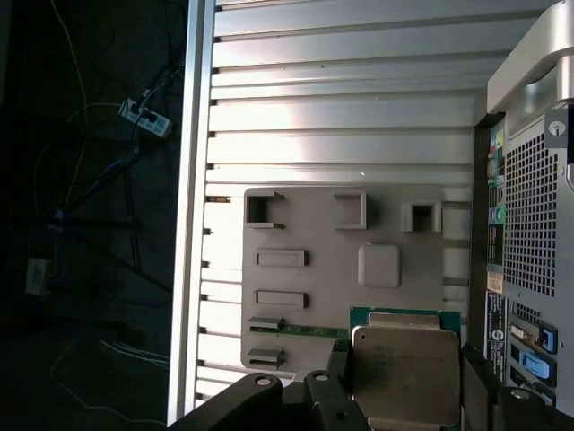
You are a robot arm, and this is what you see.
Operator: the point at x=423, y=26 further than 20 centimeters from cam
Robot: yes
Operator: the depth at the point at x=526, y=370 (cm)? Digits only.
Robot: 24.0
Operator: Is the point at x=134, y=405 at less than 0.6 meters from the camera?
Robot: no
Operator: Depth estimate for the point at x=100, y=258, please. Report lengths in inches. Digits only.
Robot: 53.4
